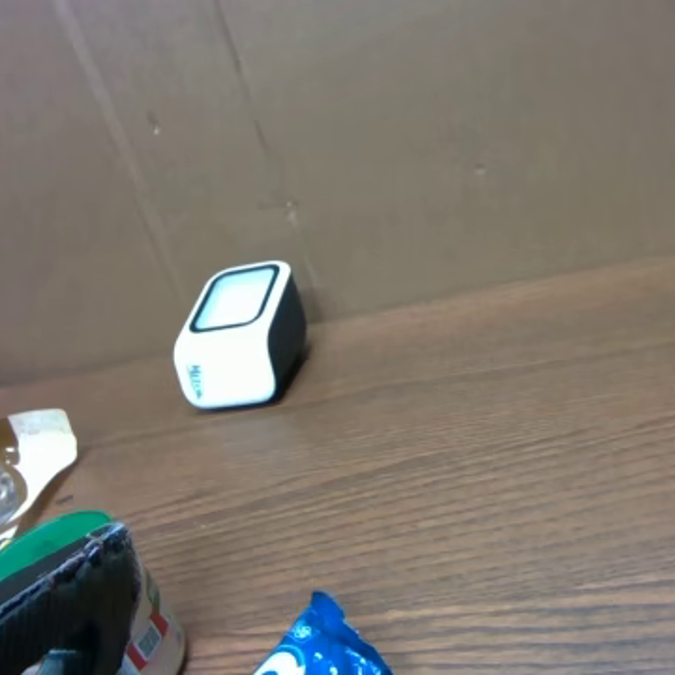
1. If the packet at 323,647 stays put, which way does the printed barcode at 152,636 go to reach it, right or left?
Right.
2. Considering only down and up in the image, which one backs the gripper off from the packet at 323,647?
Up.
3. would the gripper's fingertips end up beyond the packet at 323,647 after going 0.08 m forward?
No.
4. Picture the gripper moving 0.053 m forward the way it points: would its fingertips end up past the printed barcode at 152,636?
No.
